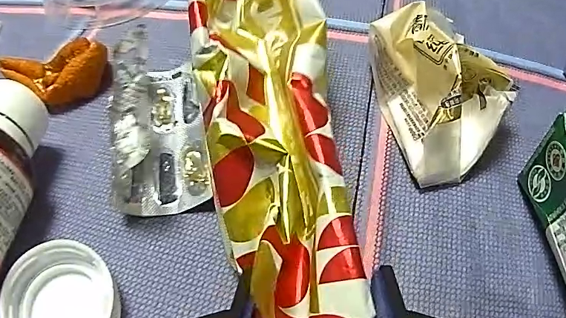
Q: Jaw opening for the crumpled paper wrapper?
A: 4.9 centimeters
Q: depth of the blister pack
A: 15.8 centimeters
